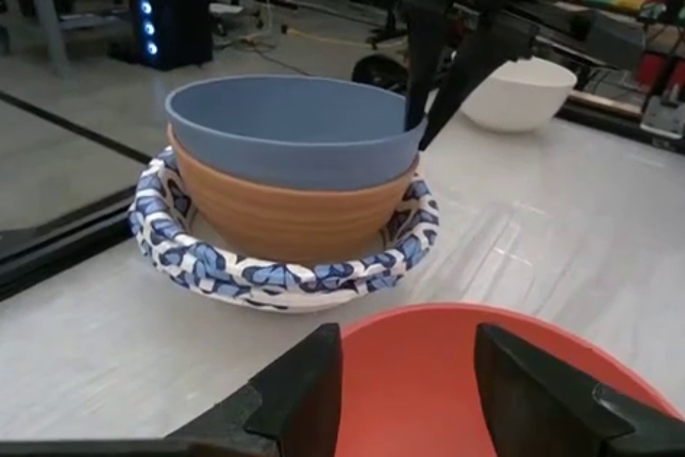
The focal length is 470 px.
Q1. Please say distance from gripper finger tip until the blue bowl at (291, 128). I need it in centimetres. Digits only.
A1. 26.3

Q2. How far apart are the fingertips and the orange bowl at (287, 212)? I need it in centimetres. Digits only.
A2. 15.1

